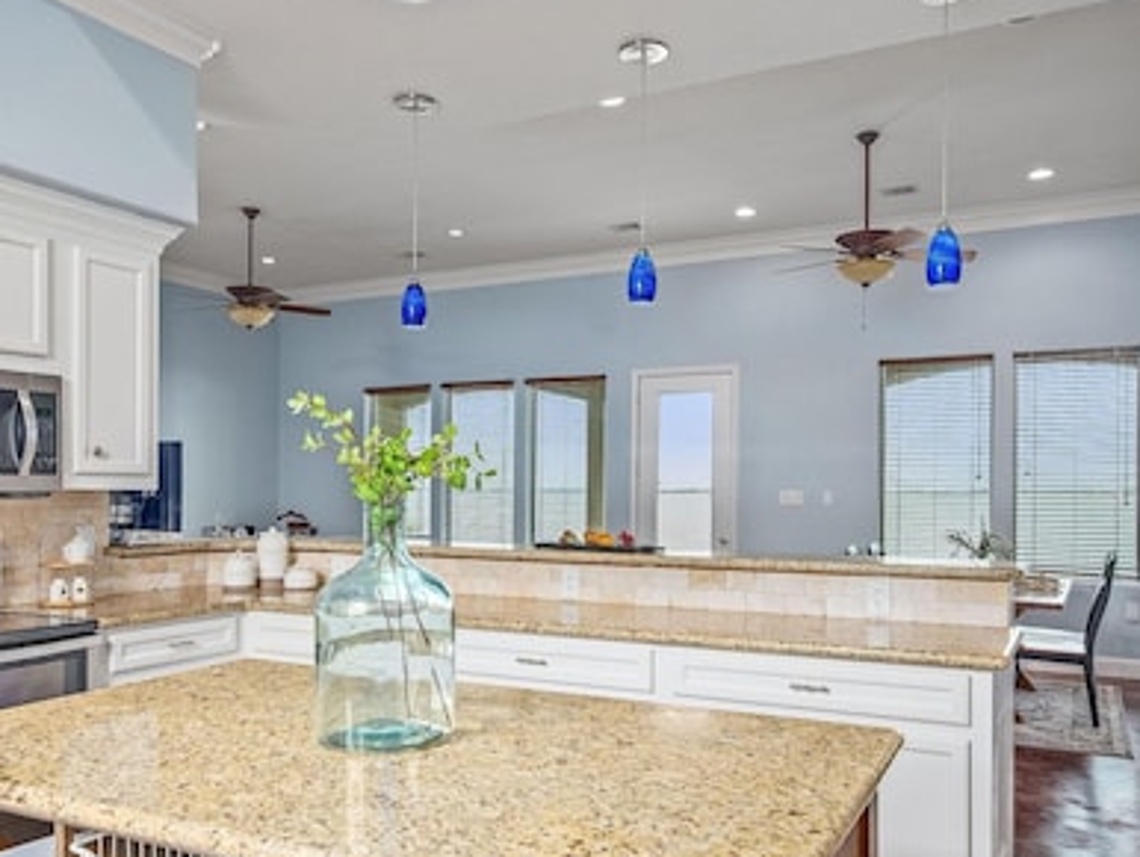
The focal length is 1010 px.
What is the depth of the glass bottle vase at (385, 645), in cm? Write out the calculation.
Edges: (380, 510), (386, 751)
Physical size ≈ 37.8 cm
Apparent size = √((386 - 380)² + (751 - 510)²) = 241 px
Depth = focal length × physical size / apparent size = 1010 × 37.8 / 241 = 158.4 cm
